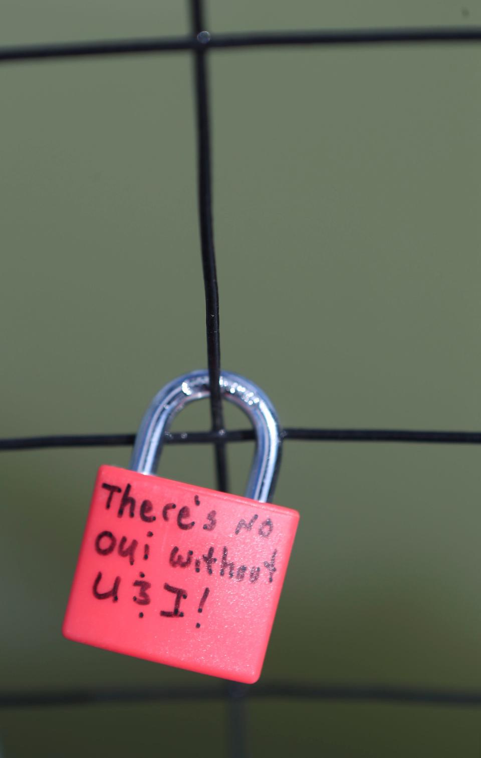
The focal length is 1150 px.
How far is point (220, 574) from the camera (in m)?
0.230
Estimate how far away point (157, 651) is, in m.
0.230
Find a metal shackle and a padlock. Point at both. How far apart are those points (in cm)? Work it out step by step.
Metal shackle: at (229, 393), depth ≈ 23.7 cm
Padlock: at (185, 550), depth ≈ 23.0 cm
Difference in the image plane ≈ 3.3 cm
Depth difference = 23.7 - 23.0 = 0.7 cm
Straight-line distance = √(difference in the image plane² + depth difference²) = √(3.3² + 0.7²) = 3.4 cm
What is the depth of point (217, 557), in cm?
23.0
